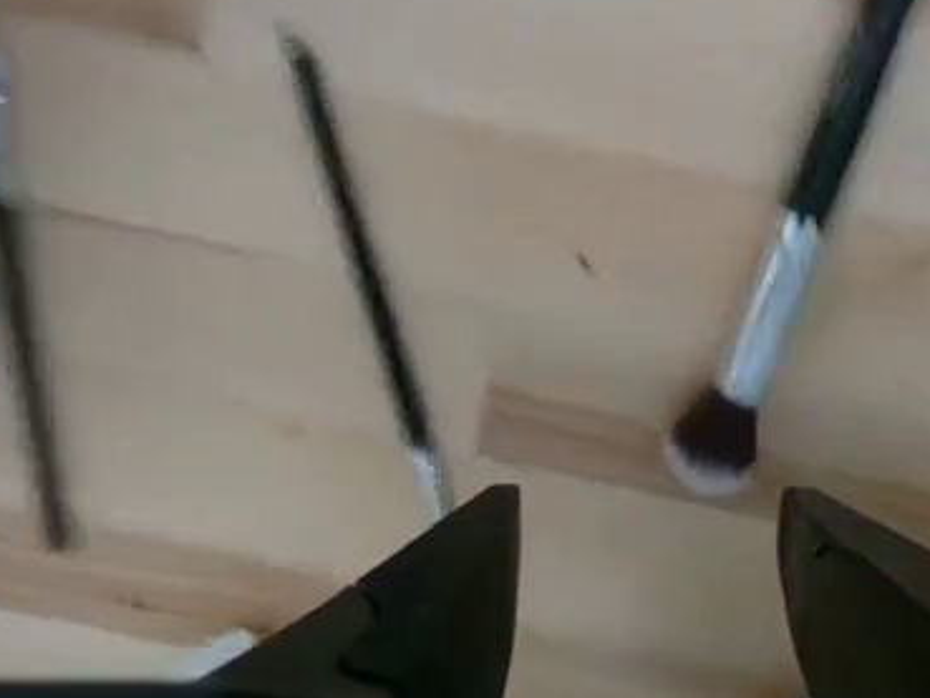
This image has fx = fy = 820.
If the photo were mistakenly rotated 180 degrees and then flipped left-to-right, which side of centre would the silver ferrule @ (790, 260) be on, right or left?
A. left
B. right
B
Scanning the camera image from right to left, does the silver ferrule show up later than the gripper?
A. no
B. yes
A
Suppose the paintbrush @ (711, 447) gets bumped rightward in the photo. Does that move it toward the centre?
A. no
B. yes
A
